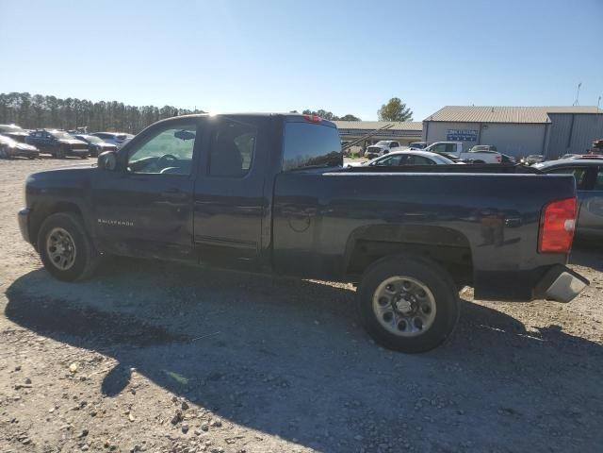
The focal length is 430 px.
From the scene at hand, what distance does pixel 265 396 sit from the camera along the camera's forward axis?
2959 mm

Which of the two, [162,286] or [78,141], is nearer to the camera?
[162,286]

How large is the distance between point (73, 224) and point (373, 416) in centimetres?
391

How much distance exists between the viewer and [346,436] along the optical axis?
257cm

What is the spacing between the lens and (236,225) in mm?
3947

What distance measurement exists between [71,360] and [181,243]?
1.41m

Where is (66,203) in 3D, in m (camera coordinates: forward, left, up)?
(4.95, 2.74, 0.27)

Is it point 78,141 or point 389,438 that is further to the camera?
point 78,141

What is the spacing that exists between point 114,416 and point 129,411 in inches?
3.6

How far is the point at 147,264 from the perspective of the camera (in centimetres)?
577

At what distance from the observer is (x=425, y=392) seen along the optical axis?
305cm

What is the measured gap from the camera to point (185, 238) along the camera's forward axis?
166 inches

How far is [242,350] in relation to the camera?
142 inches

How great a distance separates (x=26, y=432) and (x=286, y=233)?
2.28 m

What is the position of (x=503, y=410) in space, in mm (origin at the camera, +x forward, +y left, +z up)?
(2857, -1357, -1230)

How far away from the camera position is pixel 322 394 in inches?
118

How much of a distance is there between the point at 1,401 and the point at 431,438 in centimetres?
279

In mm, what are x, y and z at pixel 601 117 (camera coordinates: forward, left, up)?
(46094, -32494, 11784)

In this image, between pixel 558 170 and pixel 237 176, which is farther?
pixel 558 170

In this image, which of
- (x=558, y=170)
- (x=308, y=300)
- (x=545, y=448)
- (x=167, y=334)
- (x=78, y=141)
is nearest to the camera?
(x=545, y=448)

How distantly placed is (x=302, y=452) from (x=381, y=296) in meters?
1.52

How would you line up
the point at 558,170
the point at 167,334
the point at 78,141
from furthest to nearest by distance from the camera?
1. the point at 78,141
2. the point at 558,170
3. the point at 167,334

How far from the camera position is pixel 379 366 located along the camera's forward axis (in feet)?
11.1
